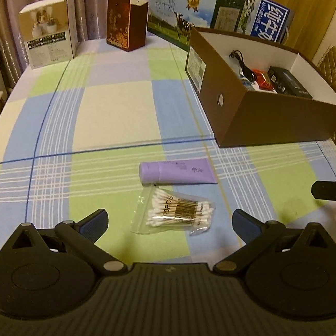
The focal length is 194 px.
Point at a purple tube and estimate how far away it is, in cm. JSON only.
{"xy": [177, 172], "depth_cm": 26.1}
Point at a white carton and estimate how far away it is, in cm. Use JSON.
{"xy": [47, 34], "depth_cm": 32.7}
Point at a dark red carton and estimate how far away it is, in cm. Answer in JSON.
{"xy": [126, 24], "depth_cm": 39.1}
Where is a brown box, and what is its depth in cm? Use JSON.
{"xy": [274, 121], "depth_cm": 27.4}
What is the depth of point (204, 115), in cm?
35.4
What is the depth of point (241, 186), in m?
0.282
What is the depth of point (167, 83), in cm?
39.7
